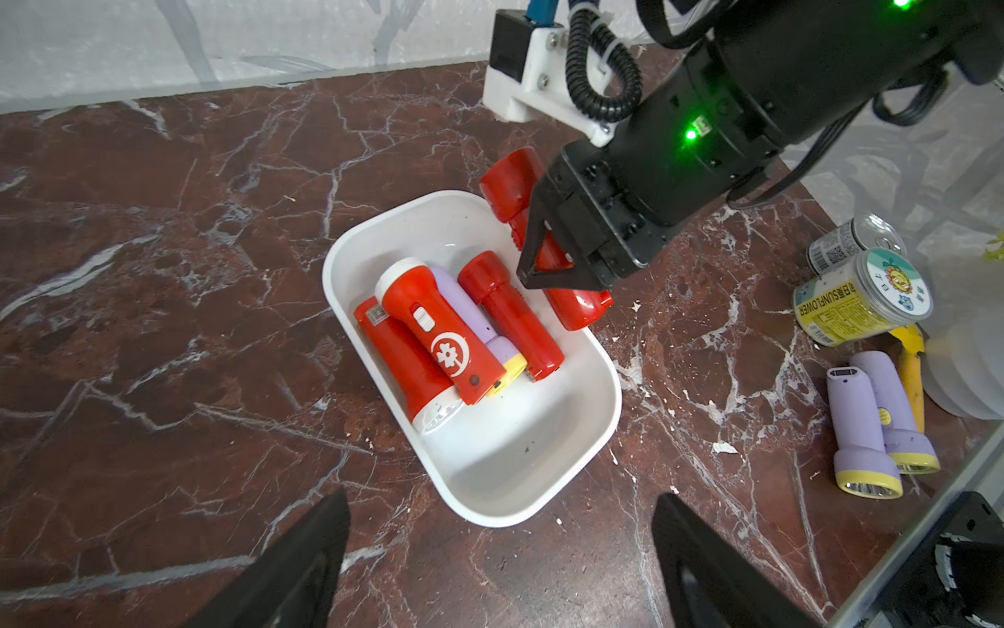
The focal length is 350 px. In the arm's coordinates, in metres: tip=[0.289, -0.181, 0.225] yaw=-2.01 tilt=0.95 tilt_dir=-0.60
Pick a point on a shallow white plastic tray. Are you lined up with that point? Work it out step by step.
Shallow white plastic tray: at (517, 443)
Spot straight below the gripper: (448, 503)
Gap right in the picture ≈ 0.065 m
Gap up in the picture ≈ 0.044 m
Picture right, in the arm's axes = (cos(yaw), sin(yaw)) = (cos(-2.01), sin(-2.01)) = (-0.425, -0.905)
Picture up, in the arm's axes = (-sin(yaw), cos(yaw)) = (0.905, -0.425)
Move = gap right * picture right + gap up * picture up = 0.065 * (-0.425, -0.905) + 0.044 * (0.905, -0.425) = (0.012, -0.078) m
Target = tip + move = (0.289, -0.181) + (0.012, -0.078) = (0.301, -0.259) m
Length of the move = sqrt(0.012^2 + (-0.078)^2) = 0.079 m
Lined up (within 0.02 m)? 0.079 >= 0.02, so no
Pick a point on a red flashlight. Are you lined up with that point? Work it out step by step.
Red flashlight: at (409, 297)
Spot straight below the gripper: (448, 503)
Gap right in the picture ≈ -0.038 m
Gap up in the picture ≈ 0.133 m
Picture right, in the arm's axes = (cos(yaw), sin(yaw)) = (cos(-2.01), sin(-2.01)) = (-0.425, -0.905)
Picture up, in the arm's axes = (-sin(yaw), cos(yaw)) = (0.905, -0.425)
Move = gap right * picture right + gap up * picture up = -0.038 * (-0.425, -0.905) + 0.133 * (0.905, -0.425) = (0.137, -0.022) m
Target = tip + move = (0.289, -0.181) + (0.137, -0.022) = (0.426, -0.203) m
Length of the move = sqrt(0.137^2 + (-0.022)^2) = 0.139 m
Lined up (within 0.02 m)? 0.139 >= 0.02, so no
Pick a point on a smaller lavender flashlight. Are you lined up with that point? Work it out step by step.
Smaller lavender flashlight: at (866, 469)
Spot straight below the gripper: (448, 503)
Gap right in the picture ≈ 0.399 m
Gap up in the picture ≈ 0.024 m
Picture right, in the arm's axes = (cos(yaw), sin(yaw)) = (cos(-2.01), sin(-2.01)) = (-0.425, -0.905)
Picture up, in the arm's axes = (-sin(yaw), cos(yaw)) = (0.905, -0.425)
Move = gap right * picture right + gap up * picture up = 0.399 * (-0.425, -0.905) + 0.024 * (0.905, -0.425) = (-0.148, -0.371) m
Target = tip + move = (0.289, -0.181) + (-0.148, -0.371) = (0.141, -0.552) m
Length of the move = sqrt((-0.148)^2 + (-0.371)^2) = 0.399 m
Lined up (within 0.02 m)? 0.399 >= 0.02, so no
